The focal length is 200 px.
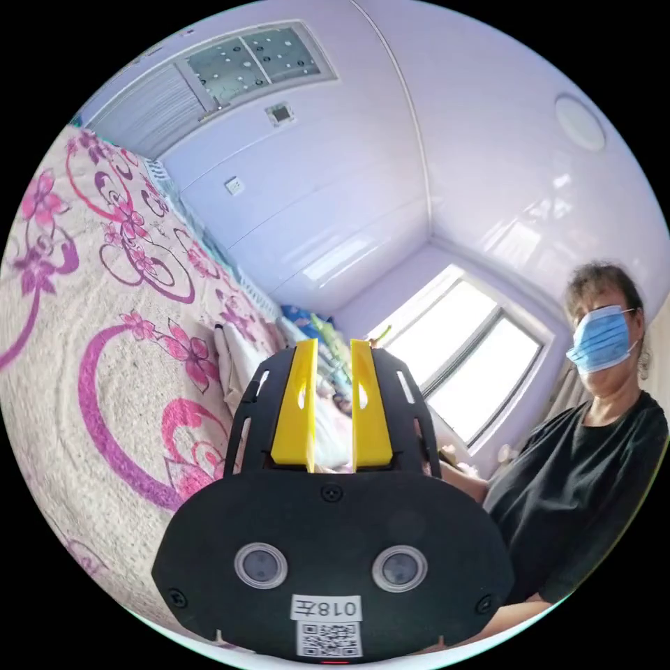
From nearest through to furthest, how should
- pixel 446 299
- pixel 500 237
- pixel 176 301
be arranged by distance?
pixel 176 301 → pixel 500 237 → pixel 446 299

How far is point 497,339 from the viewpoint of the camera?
2036mm

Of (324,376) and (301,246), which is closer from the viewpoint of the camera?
(324,376)

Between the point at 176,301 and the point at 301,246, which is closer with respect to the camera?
the point at 176,301

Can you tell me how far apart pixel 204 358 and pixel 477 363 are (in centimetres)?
266.7

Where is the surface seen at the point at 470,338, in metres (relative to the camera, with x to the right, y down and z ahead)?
(1.635, -0.036, 2.098)

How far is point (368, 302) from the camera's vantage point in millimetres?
2705

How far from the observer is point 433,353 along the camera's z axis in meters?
2.214

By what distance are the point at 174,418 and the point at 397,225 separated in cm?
282.1

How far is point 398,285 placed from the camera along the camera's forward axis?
267.3 cm

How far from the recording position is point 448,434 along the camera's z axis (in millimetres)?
1732

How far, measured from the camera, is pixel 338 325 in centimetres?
268.8

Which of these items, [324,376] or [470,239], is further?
[470,239]

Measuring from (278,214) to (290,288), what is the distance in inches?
32.82

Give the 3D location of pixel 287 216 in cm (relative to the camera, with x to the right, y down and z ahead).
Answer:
(-48.4, -118.9, 161.6)

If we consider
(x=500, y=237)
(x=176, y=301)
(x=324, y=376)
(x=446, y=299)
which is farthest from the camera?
(x=446, y=299)

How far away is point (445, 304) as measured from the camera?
2.396 meters

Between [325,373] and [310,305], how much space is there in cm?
146.3

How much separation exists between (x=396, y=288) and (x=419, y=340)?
32.45 inches

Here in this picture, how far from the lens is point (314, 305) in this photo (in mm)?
2511

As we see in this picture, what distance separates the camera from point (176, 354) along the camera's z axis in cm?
24.5

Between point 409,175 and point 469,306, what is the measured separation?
1844 millimetres

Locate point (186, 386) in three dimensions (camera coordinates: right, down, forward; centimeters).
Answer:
(-21.5, 6.4, 22.6)
